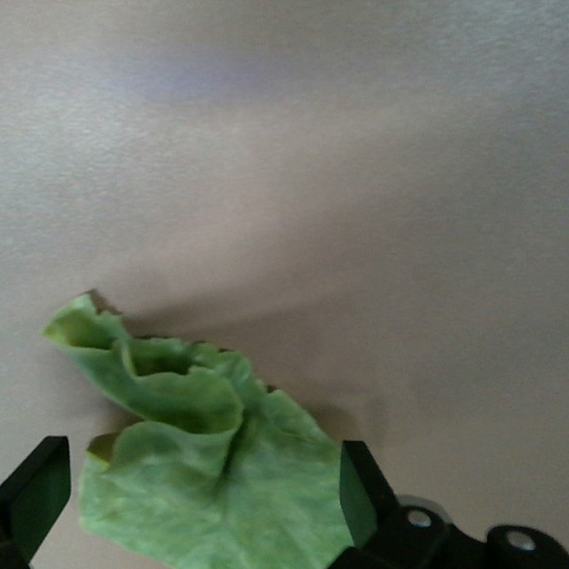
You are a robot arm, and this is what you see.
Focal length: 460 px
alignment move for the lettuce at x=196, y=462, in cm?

left 0.2 and up 0.9

